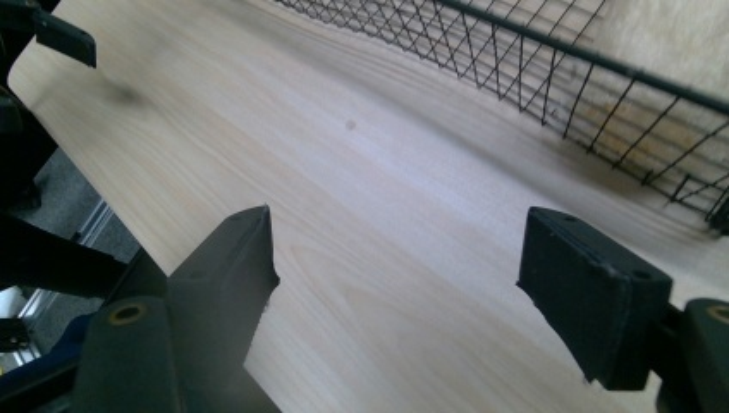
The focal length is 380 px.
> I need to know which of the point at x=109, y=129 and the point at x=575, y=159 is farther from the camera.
the point at x=109, y=129
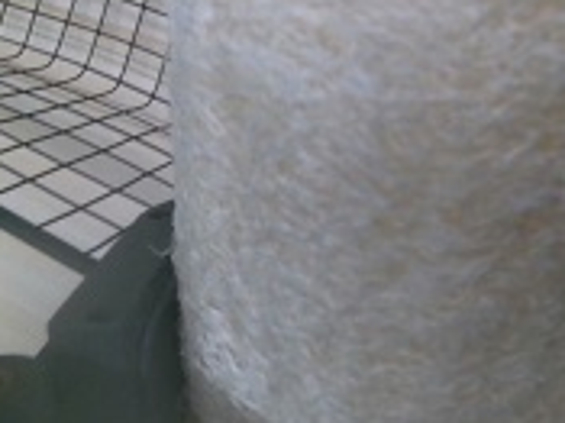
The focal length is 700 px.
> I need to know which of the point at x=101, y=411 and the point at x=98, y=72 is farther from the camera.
the point at x=98, y=72
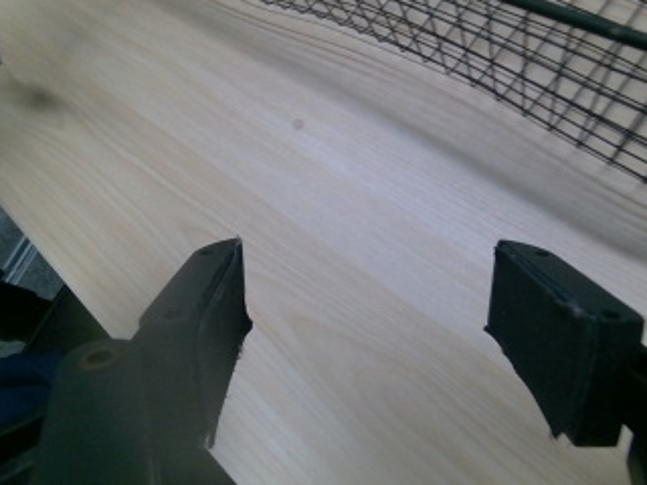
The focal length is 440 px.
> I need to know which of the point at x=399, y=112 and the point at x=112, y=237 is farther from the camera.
the point at x=112, y=237
